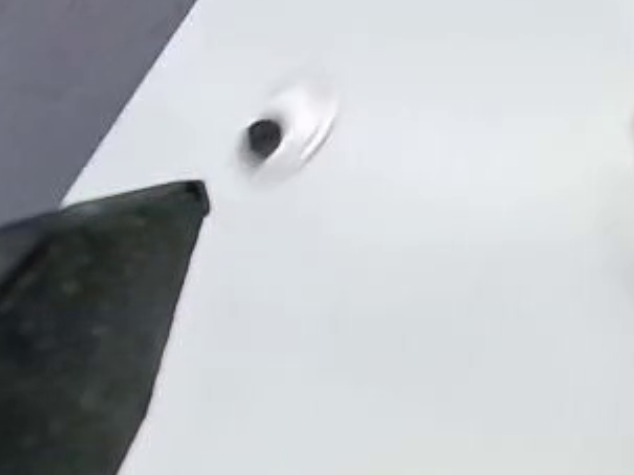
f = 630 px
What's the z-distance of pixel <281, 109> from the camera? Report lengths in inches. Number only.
12
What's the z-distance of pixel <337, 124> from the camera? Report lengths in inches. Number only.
11
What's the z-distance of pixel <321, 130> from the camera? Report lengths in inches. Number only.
11
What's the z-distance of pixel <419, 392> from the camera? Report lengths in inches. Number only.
8
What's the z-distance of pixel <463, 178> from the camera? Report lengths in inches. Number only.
9
